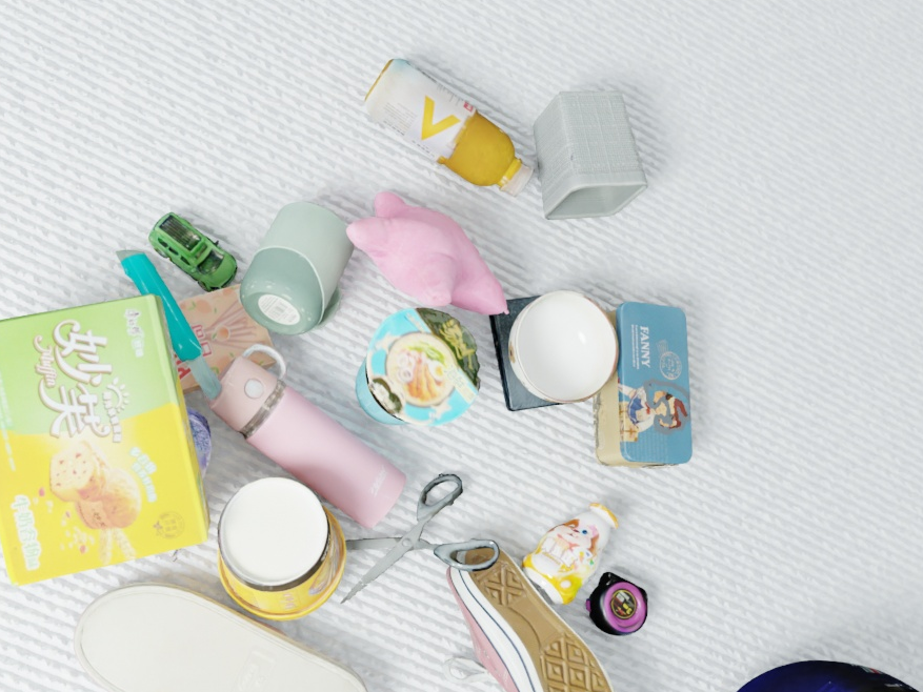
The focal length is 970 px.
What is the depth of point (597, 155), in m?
0.994
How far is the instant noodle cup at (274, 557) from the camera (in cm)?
85.5
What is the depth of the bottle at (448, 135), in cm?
101.0
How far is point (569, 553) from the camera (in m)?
0.939
